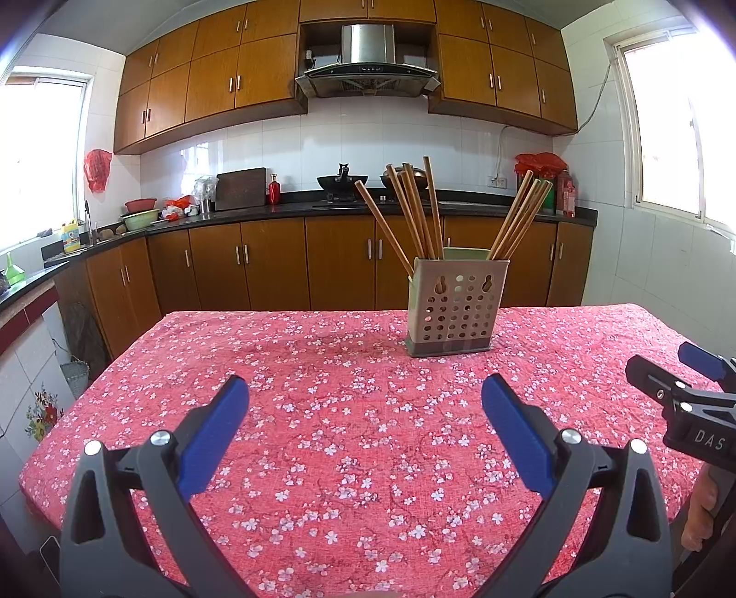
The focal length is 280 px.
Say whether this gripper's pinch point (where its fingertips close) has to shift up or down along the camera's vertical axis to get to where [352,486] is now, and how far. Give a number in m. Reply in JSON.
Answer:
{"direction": "down", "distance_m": 0.121}

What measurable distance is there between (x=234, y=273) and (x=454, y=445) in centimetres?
159.1

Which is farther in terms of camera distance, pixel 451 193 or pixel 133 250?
pixel 451 193

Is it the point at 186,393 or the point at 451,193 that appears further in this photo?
the point at 451,193

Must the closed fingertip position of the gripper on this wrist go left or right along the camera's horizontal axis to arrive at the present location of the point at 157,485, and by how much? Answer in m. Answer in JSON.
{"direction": "left", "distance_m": 0.052}

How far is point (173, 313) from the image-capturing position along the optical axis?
50.1cm

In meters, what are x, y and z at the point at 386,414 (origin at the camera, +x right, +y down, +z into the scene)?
(0.022, 0.122, 0.284)

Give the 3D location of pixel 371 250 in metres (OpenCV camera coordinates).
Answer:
(0.027, -0.272, 1.514)

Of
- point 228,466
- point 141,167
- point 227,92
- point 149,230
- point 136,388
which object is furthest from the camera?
point 141,167

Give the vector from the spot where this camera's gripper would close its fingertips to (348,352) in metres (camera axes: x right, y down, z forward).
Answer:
(-0.025, 0.039, 0.270)

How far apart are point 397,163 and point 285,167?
809 millimetres

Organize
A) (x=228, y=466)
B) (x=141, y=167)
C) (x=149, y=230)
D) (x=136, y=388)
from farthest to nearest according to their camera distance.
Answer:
(x=141, y=167), (x=149, y=230), (x=136, y=388), (x=228, y=466)

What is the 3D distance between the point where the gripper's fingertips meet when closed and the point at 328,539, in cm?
14.4

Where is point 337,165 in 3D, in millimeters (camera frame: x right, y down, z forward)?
(-207, -961, 1854)

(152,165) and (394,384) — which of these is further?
(152,165)

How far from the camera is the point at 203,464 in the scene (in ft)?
0.22

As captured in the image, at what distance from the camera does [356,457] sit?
0.23 meters

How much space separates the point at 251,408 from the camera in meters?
0.28

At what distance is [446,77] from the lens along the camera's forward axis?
1.30m

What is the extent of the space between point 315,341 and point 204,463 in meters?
0.36

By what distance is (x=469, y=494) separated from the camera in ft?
0.60

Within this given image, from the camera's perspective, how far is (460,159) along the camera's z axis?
183.5cm

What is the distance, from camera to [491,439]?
238 millimetres

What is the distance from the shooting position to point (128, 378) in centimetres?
29.4

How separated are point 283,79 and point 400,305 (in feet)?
5.26

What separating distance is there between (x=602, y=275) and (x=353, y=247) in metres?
1.67

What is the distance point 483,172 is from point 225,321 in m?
2.07
